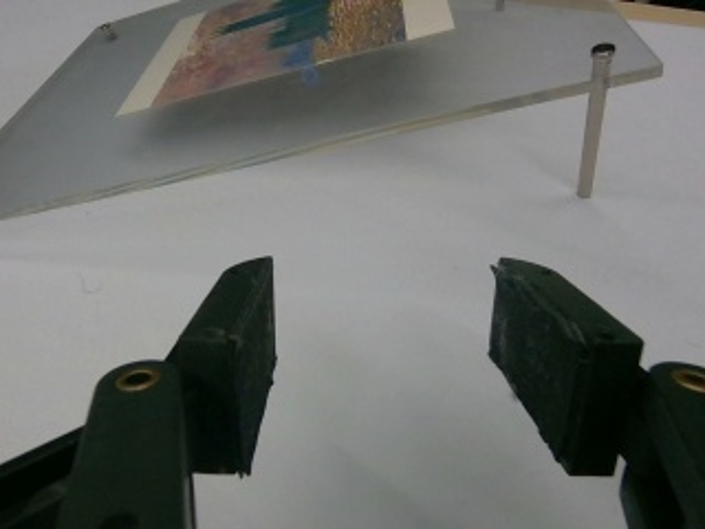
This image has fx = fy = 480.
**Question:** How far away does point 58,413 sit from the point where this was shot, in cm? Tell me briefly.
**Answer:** Along the camera's viewing axis, point 58,413 is 16.6cm out.

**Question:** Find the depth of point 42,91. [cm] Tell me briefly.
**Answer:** The estimated depth of point 42,91 from the camera is 33.4cm.

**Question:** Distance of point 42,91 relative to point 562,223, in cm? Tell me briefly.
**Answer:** A string stretched from point 562,223 to point 42,91 would measure 35.2cm.

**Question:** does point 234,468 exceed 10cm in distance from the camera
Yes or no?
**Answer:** no

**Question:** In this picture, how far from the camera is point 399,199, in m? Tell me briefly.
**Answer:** Relative to the camera, point 399,199 sits at a depth of 0.229m.

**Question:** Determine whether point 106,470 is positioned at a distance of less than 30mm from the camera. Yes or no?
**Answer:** no

